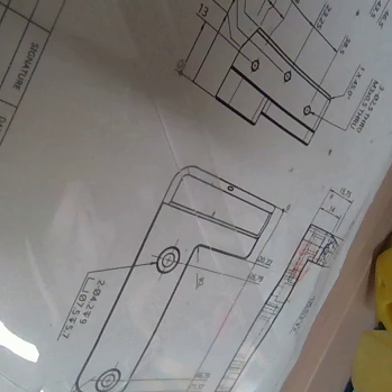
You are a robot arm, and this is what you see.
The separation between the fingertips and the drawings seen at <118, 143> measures 5cm.
